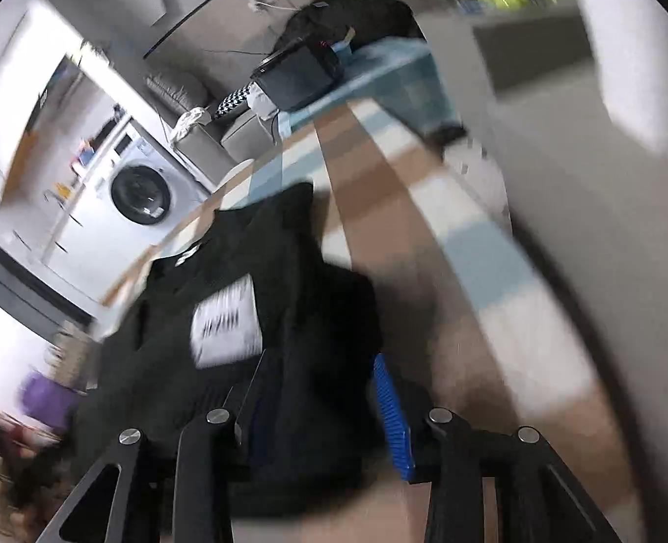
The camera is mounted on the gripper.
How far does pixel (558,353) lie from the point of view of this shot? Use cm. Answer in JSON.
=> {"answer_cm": 10.9}
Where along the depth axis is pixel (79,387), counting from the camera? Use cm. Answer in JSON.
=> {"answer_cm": 109.7}
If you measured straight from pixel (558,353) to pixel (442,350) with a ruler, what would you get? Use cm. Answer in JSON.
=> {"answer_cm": 6.2}
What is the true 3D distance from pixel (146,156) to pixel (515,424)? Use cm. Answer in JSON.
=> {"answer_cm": 208.9}
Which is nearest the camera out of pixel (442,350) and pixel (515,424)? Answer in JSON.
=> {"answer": "pixel (515,424)"}
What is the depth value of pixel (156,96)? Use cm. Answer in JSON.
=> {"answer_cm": 142.2}
